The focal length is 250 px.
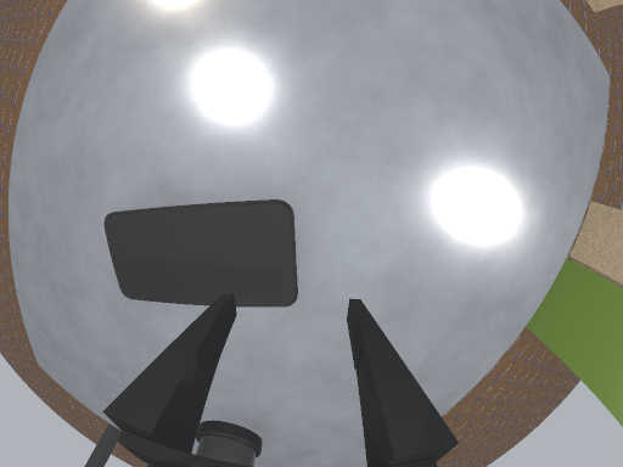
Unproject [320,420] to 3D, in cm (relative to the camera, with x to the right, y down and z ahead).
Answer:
(1.0, 21.4, 22.7)

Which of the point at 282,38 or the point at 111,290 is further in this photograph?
the point at 111,290

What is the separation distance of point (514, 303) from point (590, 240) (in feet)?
4.803

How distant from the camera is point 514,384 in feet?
3.816

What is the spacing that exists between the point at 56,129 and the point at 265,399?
350 mm

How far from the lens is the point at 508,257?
175 mm

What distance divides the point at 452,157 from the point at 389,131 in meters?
0.051

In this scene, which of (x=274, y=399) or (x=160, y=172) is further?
(x=274, y=399)

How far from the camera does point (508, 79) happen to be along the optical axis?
132mm

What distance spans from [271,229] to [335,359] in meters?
0.130

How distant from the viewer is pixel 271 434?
0.238 meters

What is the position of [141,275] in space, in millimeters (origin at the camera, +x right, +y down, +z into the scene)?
(-136, 34, 164)

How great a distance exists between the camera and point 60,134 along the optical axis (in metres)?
0.134

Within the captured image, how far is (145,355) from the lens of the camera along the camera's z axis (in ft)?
0.655

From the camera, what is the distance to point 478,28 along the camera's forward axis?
12.0cm

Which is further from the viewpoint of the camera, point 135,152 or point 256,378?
point 256,378

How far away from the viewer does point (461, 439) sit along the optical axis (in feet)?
4.458
